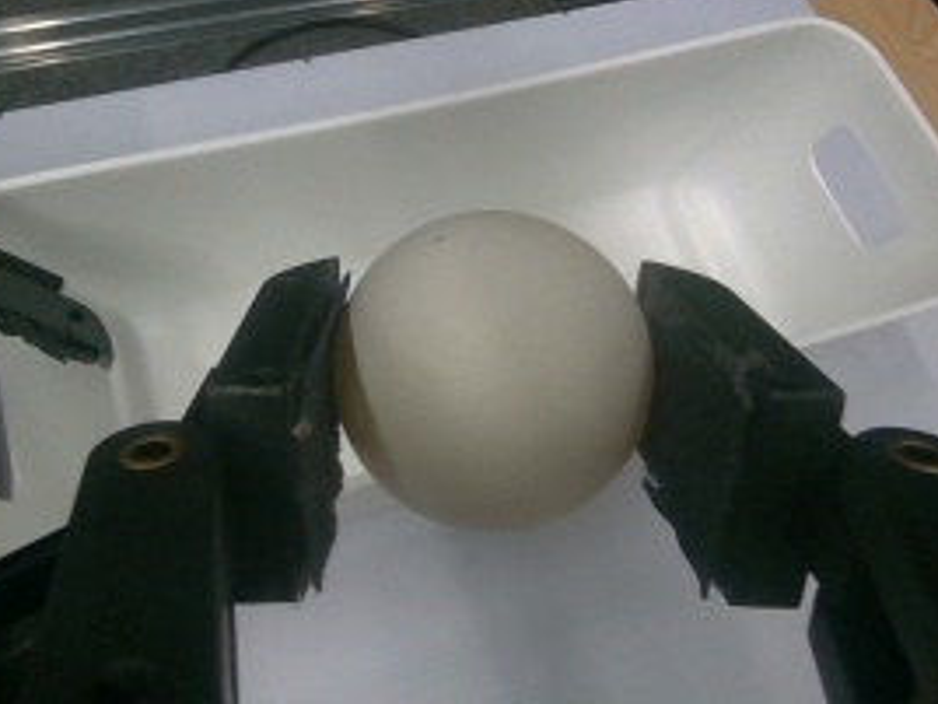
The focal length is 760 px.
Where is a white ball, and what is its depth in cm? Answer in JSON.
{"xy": [491, 337], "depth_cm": 8.4}
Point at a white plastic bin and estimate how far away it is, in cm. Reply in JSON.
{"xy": [736, 152], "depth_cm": 28.9}
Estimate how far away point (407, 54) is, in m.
0.337
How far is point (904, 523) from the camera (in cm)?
6.0
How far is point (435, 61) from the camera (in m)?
0.337
